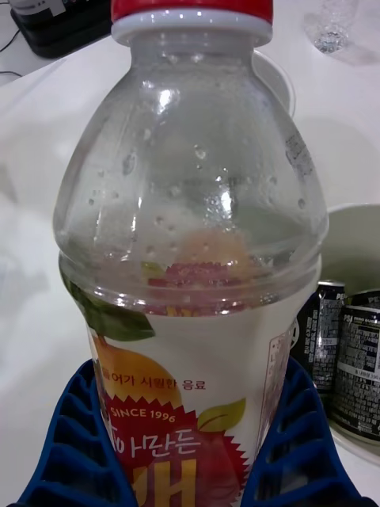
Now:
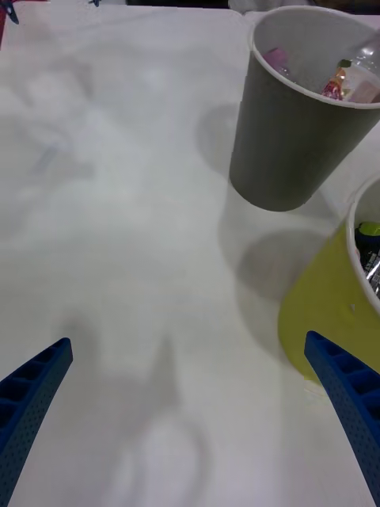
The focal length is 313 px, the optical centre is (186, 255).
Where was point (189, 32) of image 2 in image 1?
[83, 81]
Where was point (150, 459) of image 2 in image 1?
out of view
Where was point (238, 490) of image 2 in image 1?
out of view
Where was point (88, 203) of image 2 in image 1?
[51, 316]
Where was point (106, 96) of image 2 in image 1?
[29, 192]
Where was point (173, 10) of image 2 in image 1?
[60, 63]
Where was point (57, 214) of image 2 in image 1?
[28, 340]
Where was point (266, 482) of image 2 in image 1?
out of view
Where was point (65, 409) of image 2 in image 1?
out of view
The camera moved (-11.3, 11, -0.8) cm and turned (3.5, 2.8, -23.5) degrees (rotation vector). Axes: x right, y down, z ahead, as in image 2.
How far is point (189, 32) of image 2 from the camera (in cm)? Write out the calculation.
In image 1: (83, 81)
Lens distortion: too large to triangulate
Depth by eye ≈ 77.3 cm
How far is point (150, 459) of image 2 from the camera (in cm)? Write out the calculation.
In image 1: out of view, so can't triangulate
Depth by eye ≈ 34.7 cm
